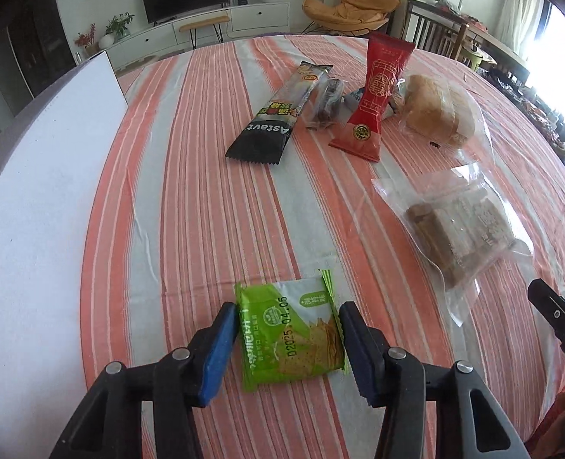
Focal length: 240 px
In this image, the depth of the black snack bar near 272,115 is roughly 0.192 m.
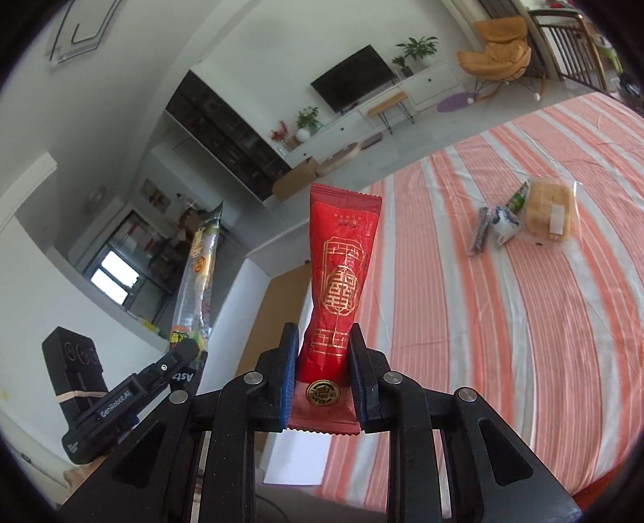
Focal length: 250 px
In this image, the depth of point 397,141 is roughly 2.096 m.
